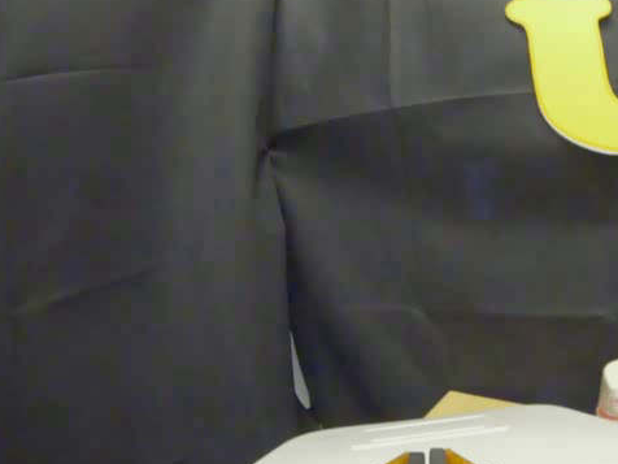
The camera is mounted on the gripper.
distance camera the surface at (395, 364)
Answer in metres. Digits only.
0.813
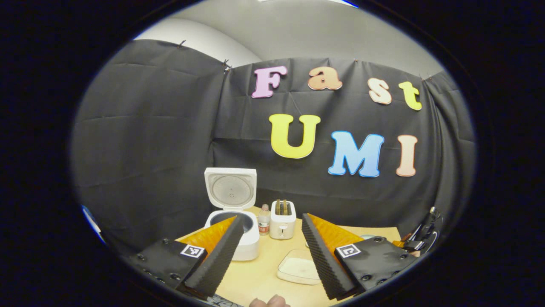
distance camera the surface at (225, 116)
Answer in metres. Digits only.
1.122
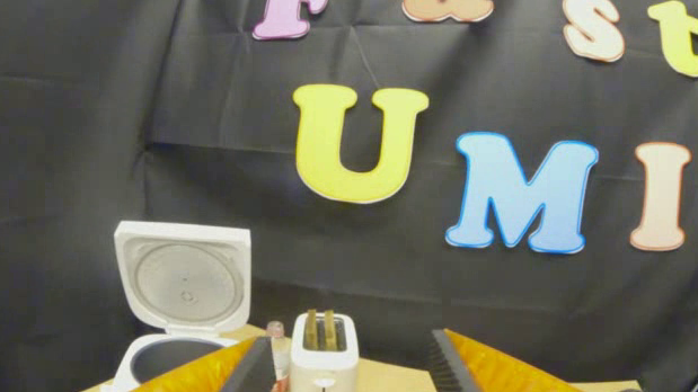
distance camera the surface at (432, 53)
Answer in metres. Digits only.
0.854
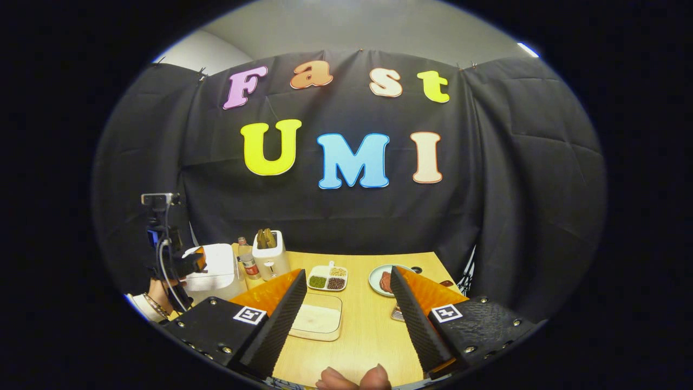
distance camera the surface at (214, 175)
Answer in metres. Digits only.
0.751
